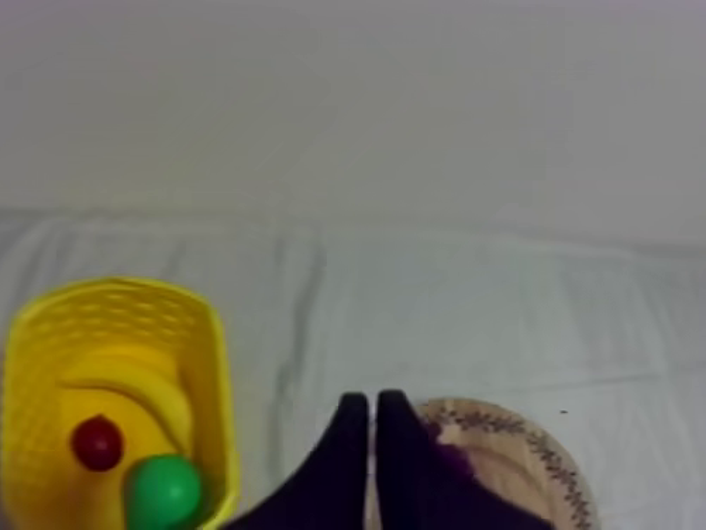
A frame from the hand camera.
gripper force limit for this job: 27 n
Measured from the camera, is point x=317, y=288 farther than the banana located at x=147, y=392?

Yep.

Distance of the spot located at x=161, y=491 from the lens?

Around 38.8 cm.

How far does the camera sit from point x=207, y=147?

Around 55.9 cm.

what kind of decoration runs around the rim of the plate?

a dark floral-looking pattern

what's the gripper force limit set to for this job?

the gripper force limit is 27 n.

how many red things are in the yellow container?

just one

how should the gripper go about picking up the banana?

come in from above and grip it gently across the middle, keeping clear of the container walls.

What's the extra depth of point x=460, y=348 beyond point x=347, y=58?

Around 11.0 cm.

